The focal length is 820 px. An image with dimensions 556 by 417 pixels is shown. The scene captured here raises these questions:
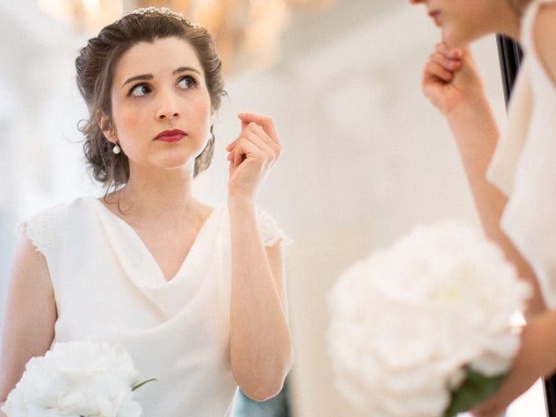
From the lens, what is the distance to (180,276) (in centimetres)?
153

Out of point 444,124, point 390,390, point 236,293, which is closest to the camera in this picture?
point 390,390

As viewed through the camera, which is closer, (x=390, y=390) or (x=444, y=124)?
(x=390, y=390)

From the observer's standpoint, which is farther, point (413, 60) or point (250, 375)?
point (413, 60)

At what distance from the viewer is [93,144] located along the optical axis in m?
1.70

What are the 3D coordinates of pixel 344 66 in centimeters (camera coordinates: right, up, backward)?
(15, 32, -186)

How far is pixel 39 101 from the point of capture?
1.92 meters

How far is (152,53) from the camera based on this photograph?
5.14 ft

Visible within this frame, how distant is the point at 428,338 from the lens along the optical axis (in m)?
0.88

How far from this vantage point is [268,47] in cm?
187

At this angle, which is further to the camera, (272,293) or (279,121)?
(279,121)

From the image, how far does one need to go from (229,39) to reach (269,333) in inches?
29.2

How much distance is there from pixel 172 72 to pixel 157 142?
5.6 inches

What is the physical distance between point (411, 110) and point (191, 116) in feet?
1.81

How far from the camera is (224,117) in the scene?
1.86 metres

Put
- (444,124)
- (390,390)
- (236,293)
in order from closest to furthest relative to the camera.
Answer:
(390,390), (236,293), (444,124)

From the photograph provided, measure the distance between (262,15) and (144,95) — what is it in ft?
1.49

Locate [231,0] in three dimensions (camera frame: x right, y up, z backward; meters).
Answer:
(-0.11, 0.49, -1.89)

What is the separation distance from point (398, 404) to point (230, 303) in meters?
0.68

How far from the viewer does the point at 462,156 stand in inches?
51.7

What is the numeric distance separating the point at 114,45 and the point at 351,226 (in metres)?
0.66

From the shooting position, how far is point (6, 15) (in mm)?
1932

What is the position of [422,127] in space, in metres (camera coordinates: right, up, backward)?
(0.32, 0.18, -1.84)
